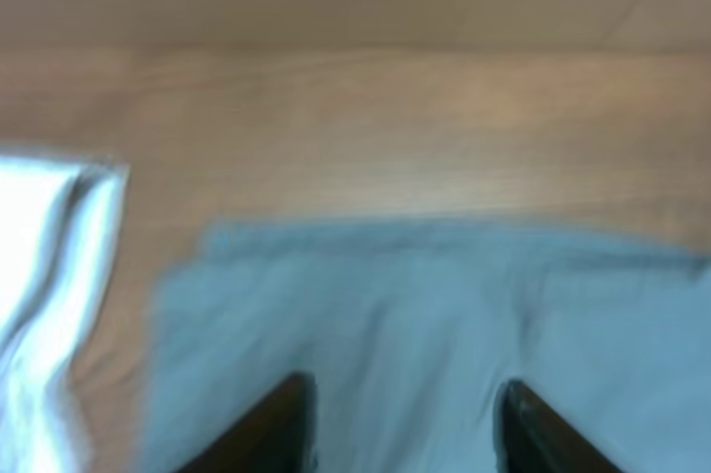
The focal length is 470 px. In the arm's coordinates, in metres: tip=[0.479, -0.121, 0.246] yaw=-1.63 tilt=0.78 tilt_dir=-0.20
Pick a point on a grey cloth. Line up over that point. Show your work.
Grey cloth: at (670, 343)
Spot straight below the gripper: (358, 383)
Error right in the picture ≈ 0.251 m
Error up in the picture ≈ 0.032 m
Picture right, in the arm's axes = (cos(yaw), sin(yaw)) = (cos(-1.63), sin(-1.63)) = (-0.059, -0.998)
Picture up, in the arm's axes = (-sin(yaw), cos(yaw)) = (0.998, -0.059)
Move = error right · picture right + error up · picture up = 0.251 · (-0.059, -0.998) + 0.032 · (0.998, -0.059) = (0.017, -0.252) m
Goal = tip + move = (0.479, -0.121) + (0.017, -0.252) = (0.496, -0.373) m
Length of the move = √(0.017² + (-0.252)²) = 0.253 m
Lined up already (within 0.02 m)? 0.253 ≥ 0.02, so no
